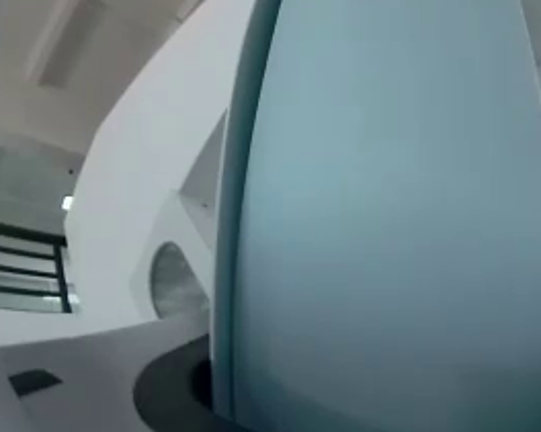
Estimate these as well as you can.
In this image, the depth of pixel x=376, y=320 is roughly 75 mm.
The camera is separated from pixel x=462, y=324 by 65 mm.
From the viewpoint of this photo, pixel x=453, y=406 is 65 mm away.
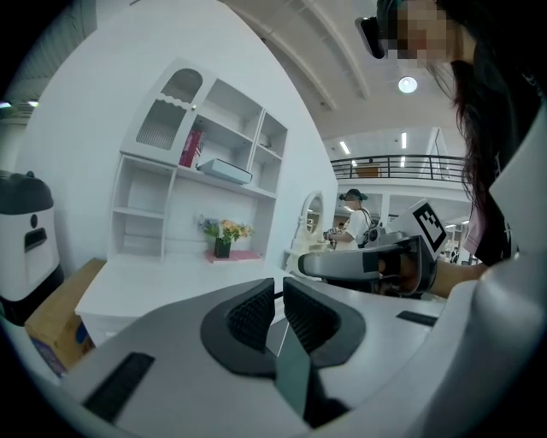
In this image, the depth of pixel x=227, y=194 is roughly 983 mm.
The camera is separated from pixel x=348, y=112 by 3810 mm.
From the viewpoint of this photo, pixel x=297, y=118 is 1432 mm away.
